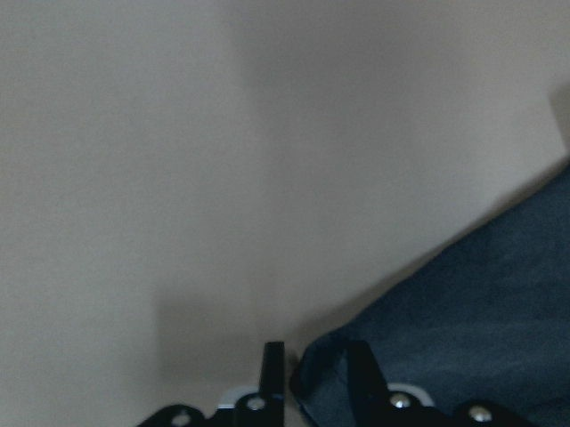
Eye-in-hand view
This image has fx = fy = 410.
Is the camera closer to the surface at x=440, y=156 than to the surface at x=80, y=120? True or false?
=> false
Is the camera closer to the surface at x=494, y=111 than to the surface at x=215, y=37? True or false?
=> false
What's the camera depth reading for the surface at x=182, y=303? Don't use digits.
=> sixteen centimetres
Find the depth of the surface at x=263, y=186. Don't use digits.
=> sixteen centimetres
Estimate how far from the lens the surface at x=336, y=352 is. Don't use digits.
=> seventeen centimetres
